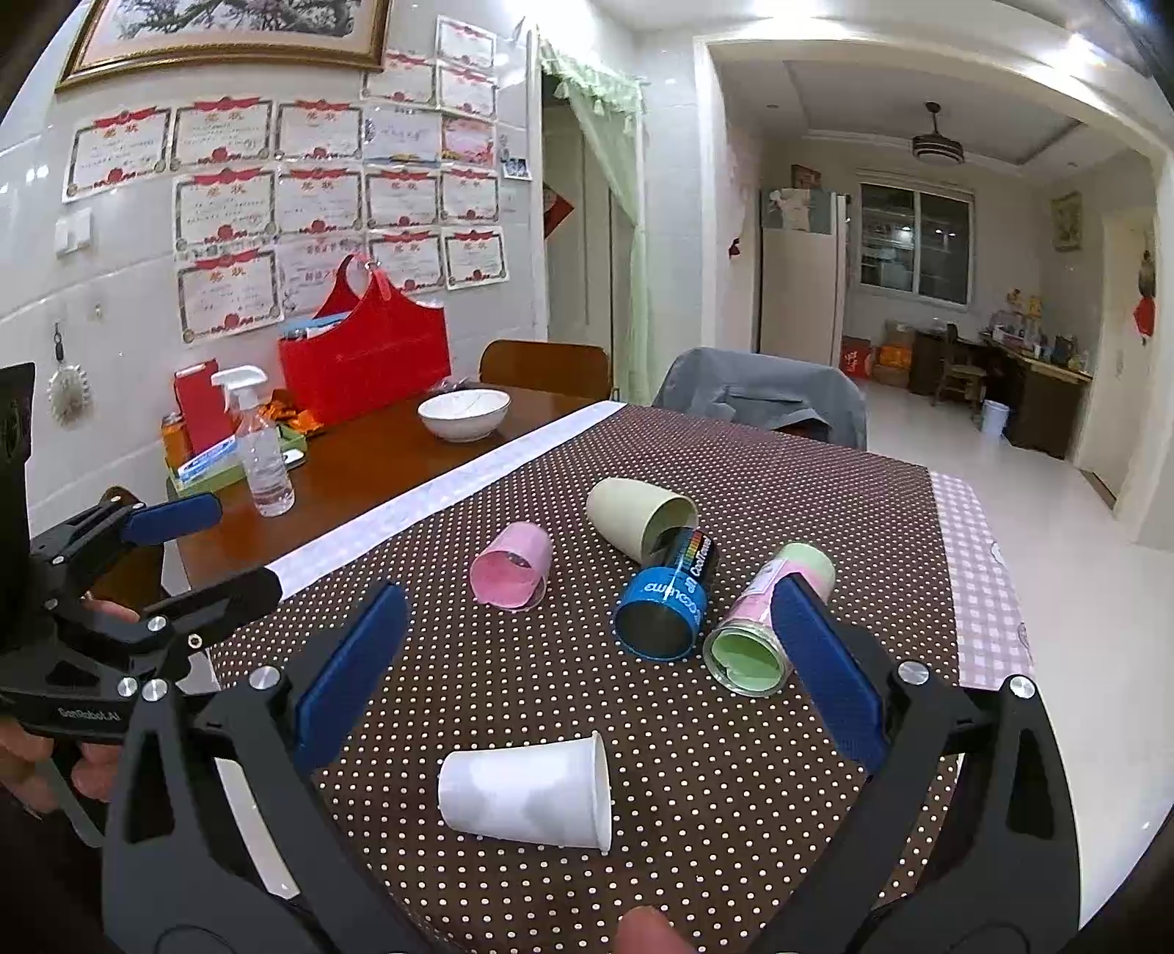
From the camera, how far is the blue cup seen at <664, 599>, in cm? about 31.3cm
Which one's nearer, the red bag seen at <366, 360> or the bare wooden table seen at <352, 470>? the bare wooden table
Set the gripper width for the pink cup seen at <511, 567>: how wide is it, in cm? about 6.6cm
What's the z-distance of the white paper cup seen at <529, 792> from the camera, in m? about 0.176m
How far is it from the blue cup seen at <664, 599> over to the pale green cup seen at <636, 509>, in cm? about 12.5cm
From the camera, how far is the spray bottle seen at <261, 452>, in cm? about 51.5cm
